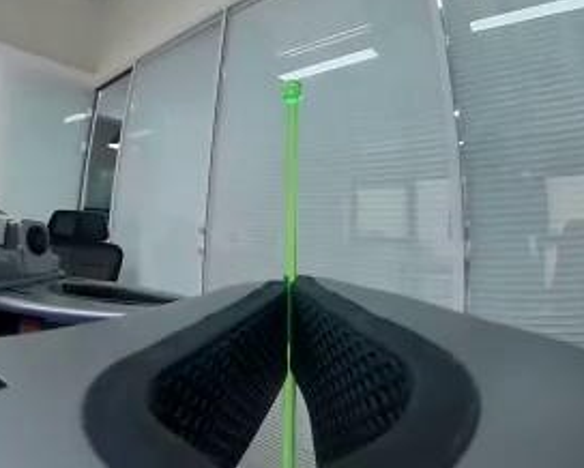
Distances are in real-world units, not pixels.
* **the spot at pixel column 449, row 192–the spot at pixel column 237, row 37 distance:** 1.19 metres
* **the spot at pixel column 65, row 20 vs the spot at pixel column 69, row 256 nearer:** the spot at pixel column 69, row 256
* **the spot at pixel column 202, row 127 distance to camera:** 1.47 metres
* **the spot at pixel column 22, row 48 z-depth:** 2.01 metres
